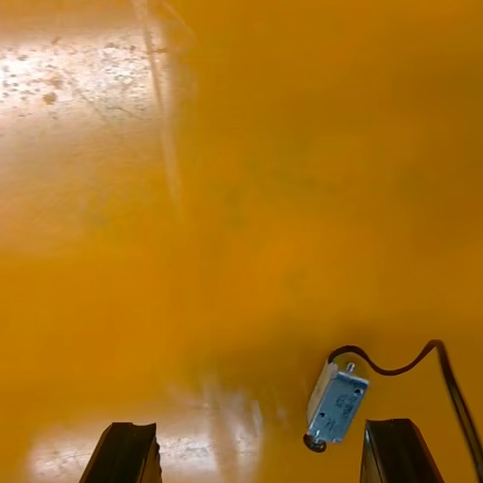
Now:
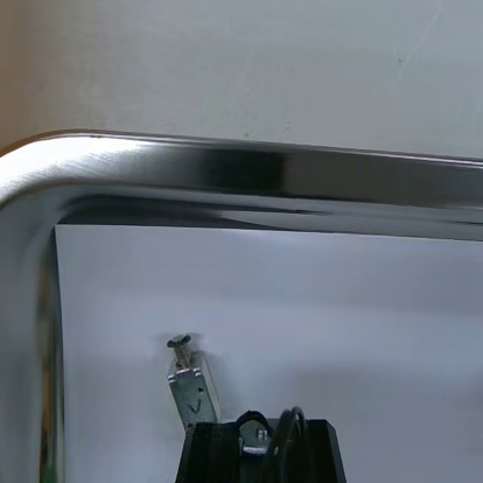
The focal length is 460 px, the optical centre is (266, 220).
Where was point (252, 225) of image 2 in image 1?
out of view
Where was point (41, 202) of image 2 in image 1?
out of view
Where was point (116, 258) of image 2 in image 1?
out of view
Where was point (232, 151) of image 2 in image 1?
out of view
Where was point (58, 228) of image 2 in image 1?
out of view
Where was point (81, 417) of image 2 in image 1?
out of view
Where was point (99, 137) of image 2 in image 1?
out of view
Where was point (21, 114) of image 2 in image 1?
out of view
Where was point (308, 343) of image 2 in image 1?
out of view
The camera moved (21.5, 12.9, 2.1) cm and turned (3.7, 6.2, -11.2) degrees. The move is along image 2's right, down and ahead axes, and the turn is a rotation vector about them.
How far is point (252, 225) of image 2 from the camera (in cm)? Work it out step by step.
In image 1: out of view, so can't triangulate
Depth ≈ 13.3 cm
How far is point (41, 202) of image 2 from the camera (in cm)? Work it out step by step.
In image 1: out of view, so can't triangulate
Depth ≈ 10.9 cm
